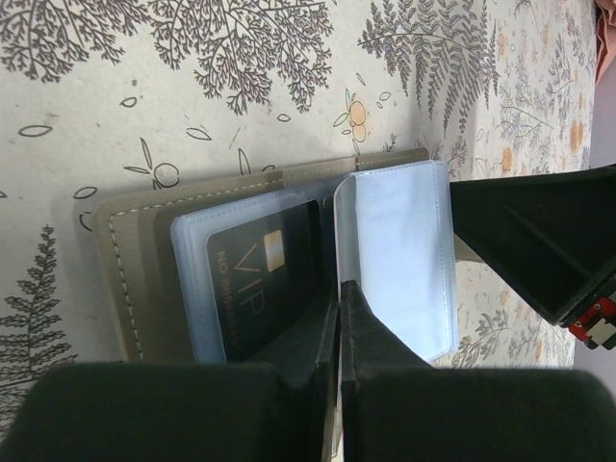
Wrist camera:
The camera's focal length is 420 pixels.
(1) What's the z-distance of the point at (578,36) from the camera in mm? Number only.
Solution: 444
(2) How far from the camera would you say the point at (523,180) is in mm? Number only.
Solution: 170
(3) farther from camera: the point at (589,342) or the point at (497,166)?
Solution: point at (497,166)
